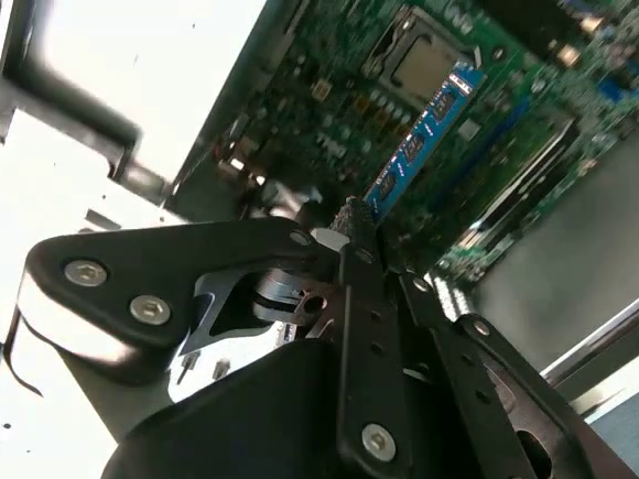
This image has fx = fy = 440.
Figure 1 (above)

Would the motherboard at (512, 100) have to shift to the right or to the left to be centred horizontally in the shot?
left
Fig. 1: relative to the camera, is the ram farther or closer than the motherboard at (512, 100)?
closer
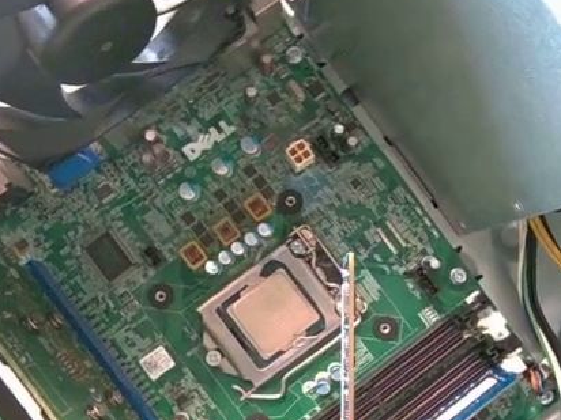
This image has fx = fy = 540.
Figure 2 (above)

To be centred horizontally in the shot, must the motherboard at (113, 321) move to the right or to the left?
right
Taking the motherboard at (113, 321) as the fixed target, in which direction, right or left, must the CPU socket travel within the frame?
left
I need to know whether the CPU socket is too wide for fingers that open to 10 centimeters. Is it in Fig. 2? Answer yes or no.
no
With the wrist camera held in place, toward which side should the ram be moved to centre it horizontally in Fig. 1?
left
